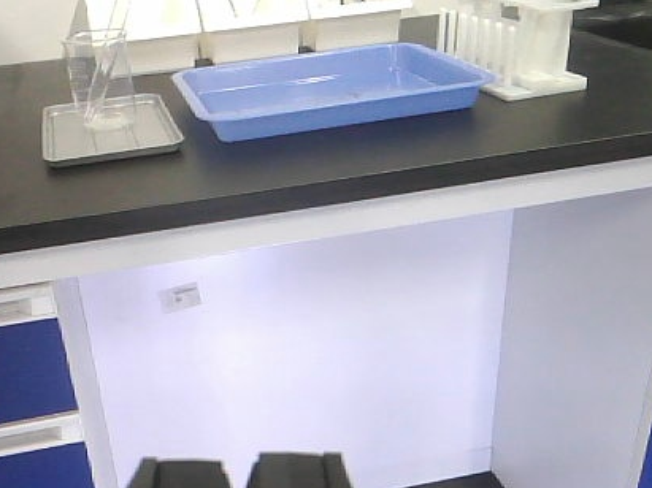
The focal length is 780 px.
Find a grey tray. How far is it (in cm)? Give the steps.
Pixel: (149, 130)
Edge pixels: (44, 138), (171, 120)
Size in pixels = sqrt((171 - 44)**2 + (138 - 120)**2) = 128 px
Actual size ~ 14.3 cm
Distance from the camera = focal length * actual size / size in pixels = 780 * 14.3 / 128 = 87.1 cm
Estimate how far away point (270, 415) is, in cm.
124.2
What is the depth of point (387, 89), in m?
1.026
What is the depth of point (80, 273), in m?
0.692
